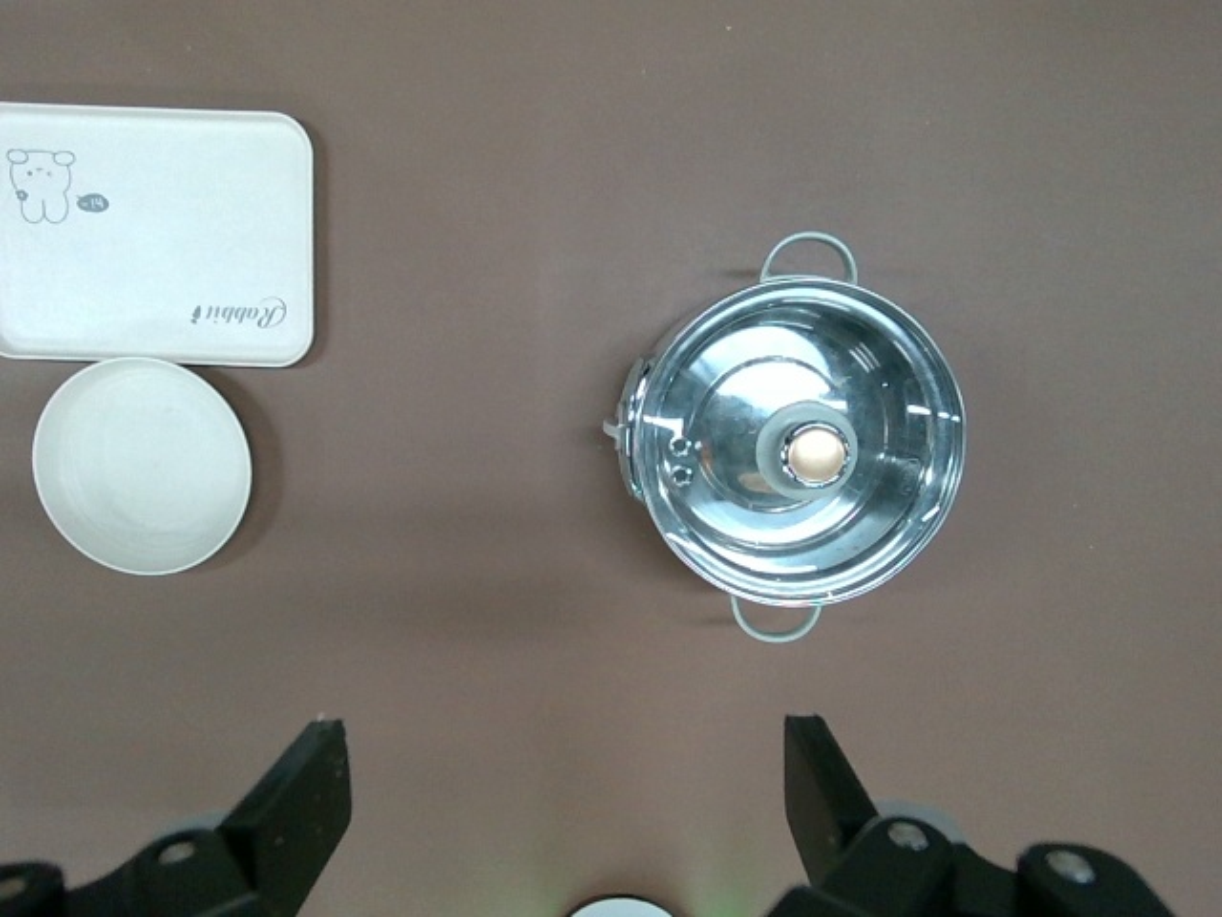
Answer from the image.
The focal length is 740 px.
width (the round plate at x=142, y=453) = 20 centimeters
